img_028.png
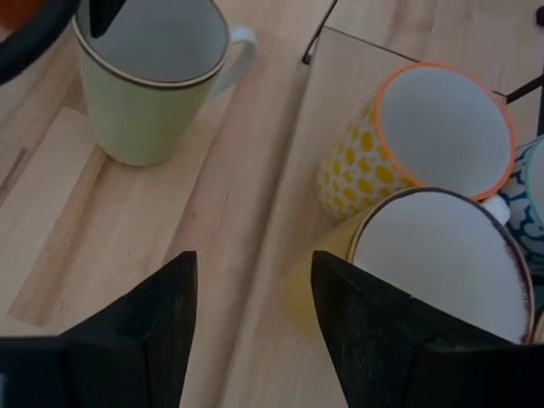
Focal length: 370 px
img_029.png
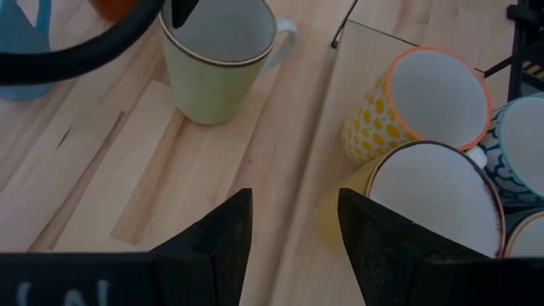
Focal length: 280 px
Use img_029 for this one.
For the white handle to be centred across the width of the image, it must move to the left.
